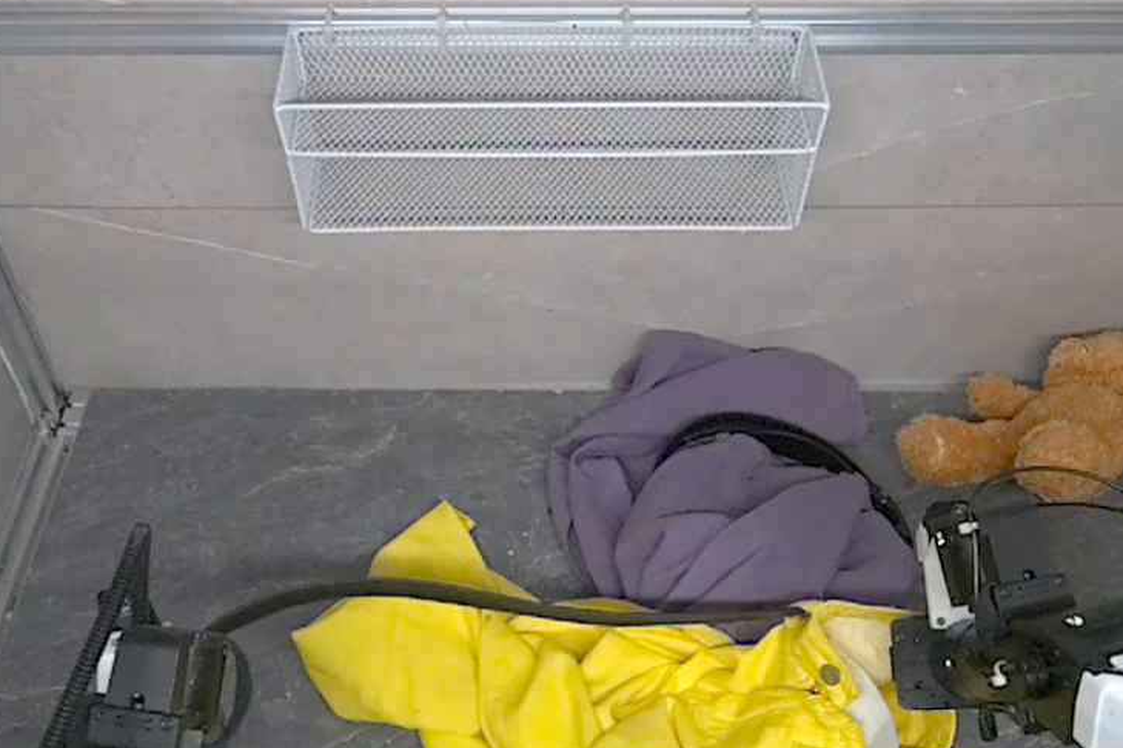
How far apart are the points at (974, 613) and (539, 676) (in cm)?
36.6
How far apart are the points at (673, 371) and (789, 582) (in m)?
0.318
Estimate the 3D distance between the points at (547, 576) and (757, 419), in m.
0.288
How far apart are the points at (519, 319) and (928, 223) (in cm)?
41.8
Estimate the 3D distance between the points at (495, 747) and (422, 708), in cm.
7.0
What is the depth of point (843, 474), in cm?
110.3
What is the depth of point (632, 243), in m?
1.123
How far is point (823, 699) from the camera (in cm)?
84.7
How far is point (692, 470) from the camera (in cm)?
110.4
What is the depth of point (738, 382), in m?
1.220
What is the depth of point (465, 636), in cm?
99.2
